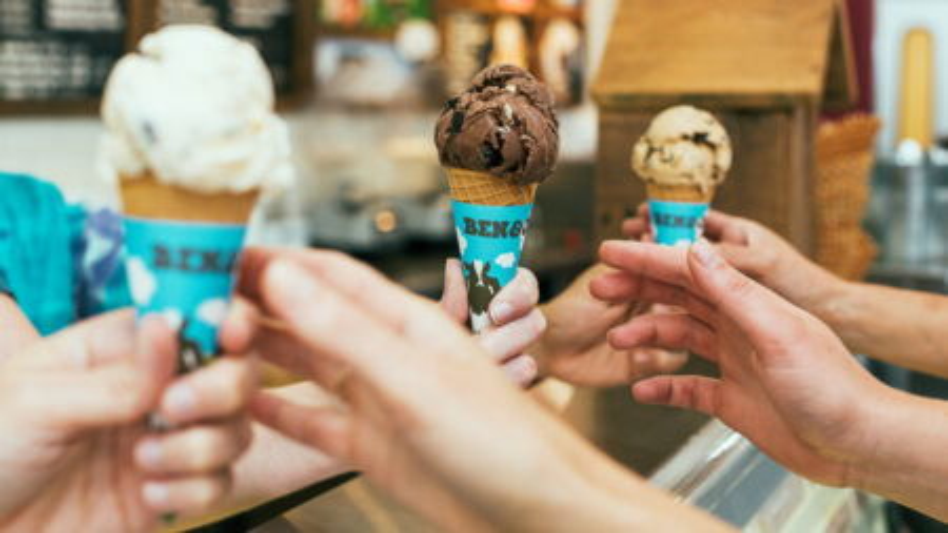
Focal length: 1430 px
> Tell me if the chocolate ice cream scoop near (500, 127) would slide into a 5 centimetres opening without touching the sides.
Nope
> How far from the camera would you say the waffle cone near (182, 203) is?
61.9 centimetres
